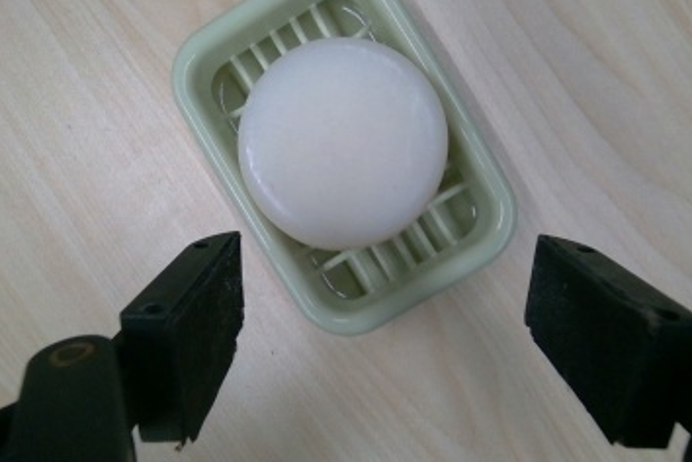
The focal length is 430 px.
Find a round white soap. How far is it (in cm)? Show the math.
Pixel: (343, 139)
Opposite edges: (268, 68), (417, 217)
Apparent span = √((417 - 268)² + (217 - 68)²) = 211 px
Actual span ≈ 6.5 cm
Depth = focal length × actual span / apparent span = 430 × 6.5 / 211 = 13.2 cm
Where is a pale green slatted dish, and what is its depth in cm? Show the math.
Pixel: (483, 243)
Opposite edges: (236, 207), (452, 81)
Apparent span = √((452 - 236)² + (207 - 81)²) = 250 px
Actual span ≈ 8.7 cm
Depth = focal length × actual span / apparent span = 430 × 8.7 / 250 = 15.0 cm
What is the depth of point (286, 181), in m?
0.13
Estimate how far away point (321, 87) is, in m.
0.13
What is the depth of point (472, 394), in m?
0.18
